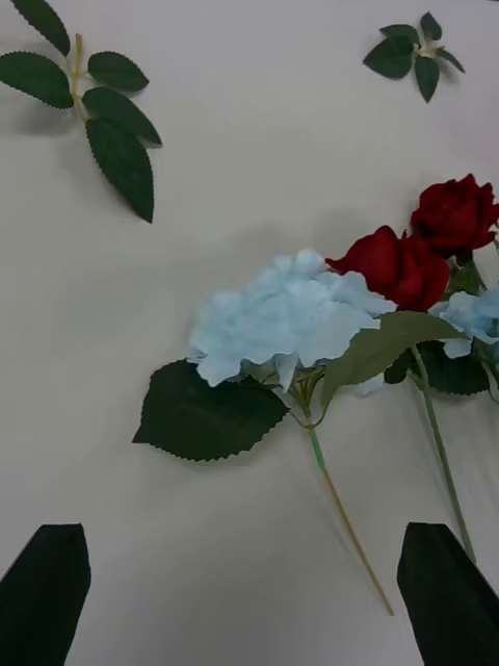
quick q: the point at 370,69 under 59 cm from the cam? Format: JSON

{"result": true}

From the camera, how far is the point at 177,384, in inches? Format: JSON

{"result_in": 10.5}

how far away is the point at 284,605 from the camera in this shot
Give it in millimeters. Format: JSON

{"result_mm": 289}

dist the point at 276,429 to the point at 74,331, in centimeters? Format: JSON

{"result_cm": 16.0}

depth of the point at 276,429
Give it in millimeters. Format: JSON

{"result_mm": 311}

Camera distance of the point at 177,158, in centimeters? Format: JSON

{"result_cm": 31.5}

